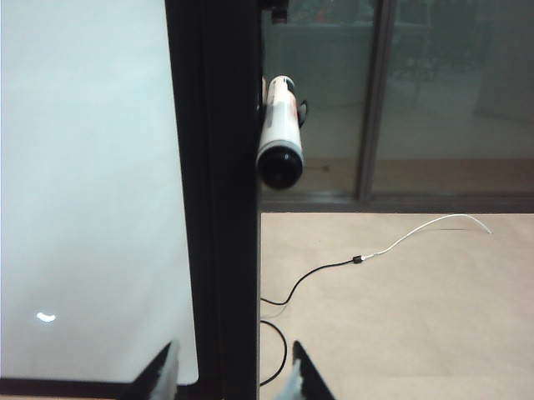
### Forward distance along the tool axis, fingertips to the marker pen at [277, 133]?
~60 mm

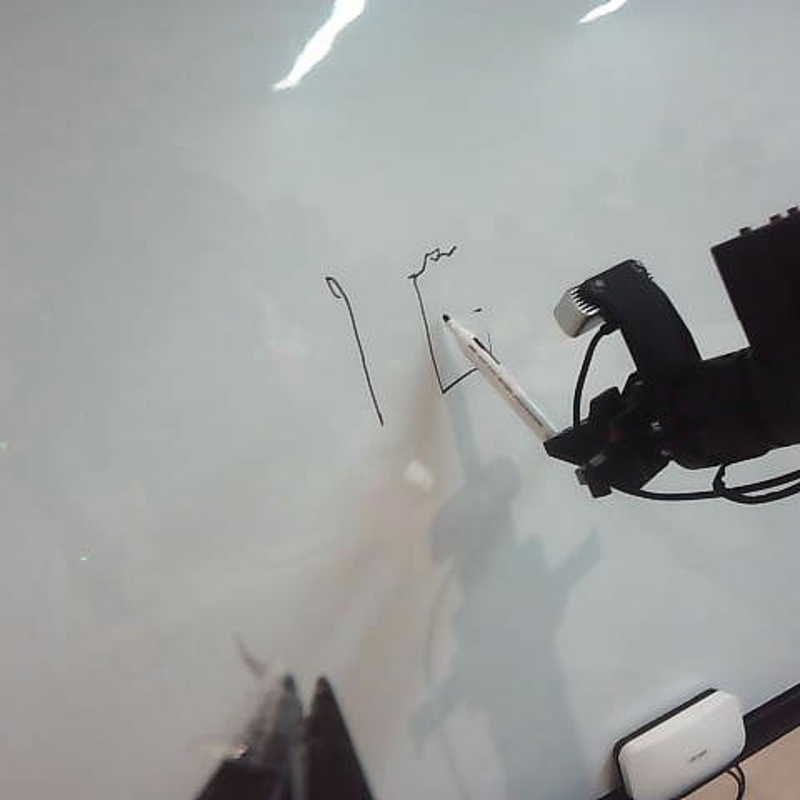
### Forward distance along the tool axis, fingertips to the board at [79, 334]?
~379 mm

